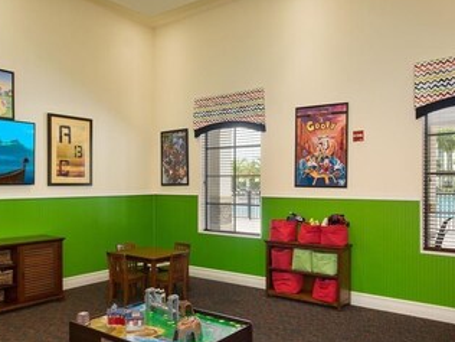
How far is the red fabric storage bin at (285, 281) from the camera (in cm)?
530.9
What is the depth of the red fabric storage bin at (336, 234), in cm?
496.1
